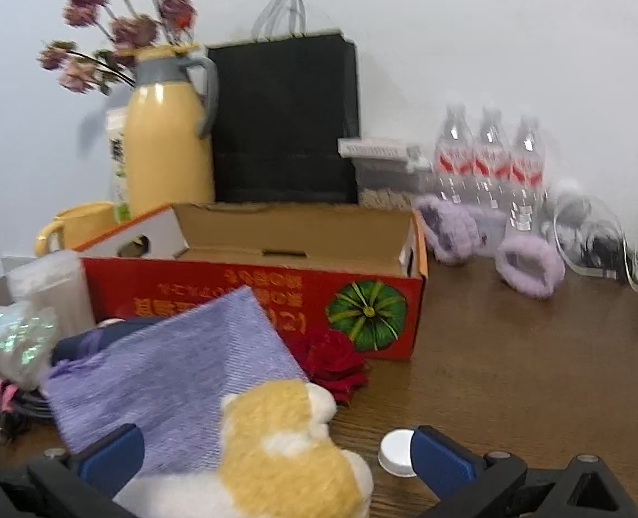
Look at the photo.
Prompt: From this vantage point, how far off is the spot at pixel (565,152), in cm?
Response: 60.9 cm

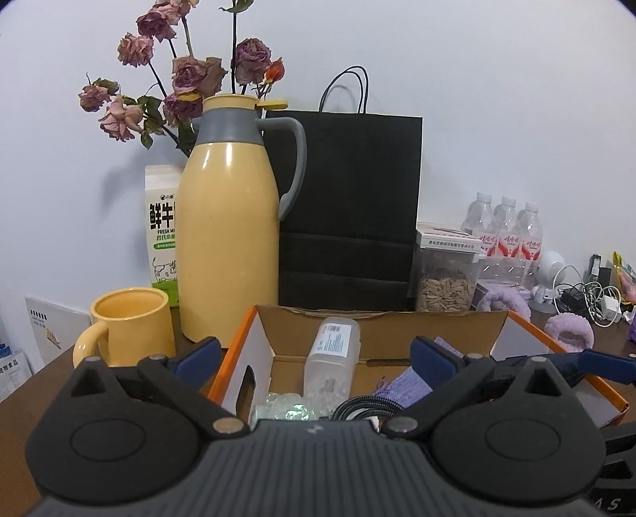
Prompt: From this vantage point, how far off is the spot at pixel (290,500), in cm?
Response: 3.8 cm

